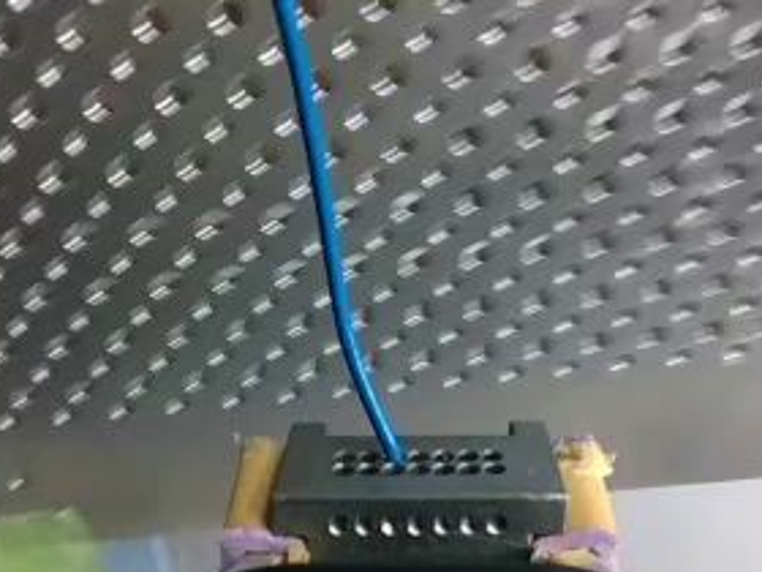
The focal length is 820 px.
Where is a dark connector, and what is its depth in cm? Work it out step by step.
Position in the image: (409, 491)
Edges: (273, 491), (561, 491)
Span in the image = 561 - 273 = 288 px
Actual span ≈ 3.6 cm
Depth = focal length * actual span / span in the image = 820 * 3.6 / 288 = 10.2 cm
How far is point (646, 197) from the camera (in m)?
0.25
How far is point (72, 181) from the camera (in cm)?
23.8
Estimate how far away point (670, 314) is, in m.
0.28
